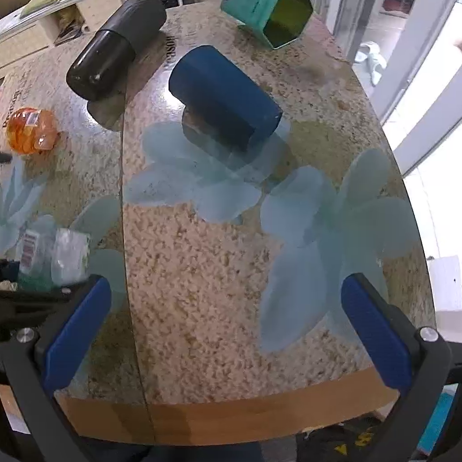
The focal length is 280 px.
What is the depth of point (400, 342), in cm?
6.4
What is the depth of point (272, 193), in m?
0.285
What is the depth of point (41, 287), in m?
0.158
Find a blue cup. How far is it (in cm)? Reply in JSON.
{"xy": [225, 100], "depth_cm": 25.9}
